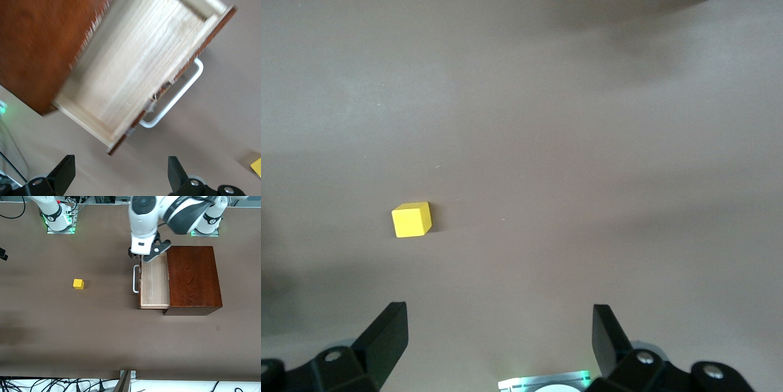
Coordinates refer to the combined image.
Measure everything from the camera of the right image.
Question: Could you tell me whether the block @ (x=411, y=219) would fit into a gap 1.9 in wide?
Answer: no

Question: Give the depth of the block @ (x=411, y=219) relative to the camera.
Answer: Maybe 53.6 cm.

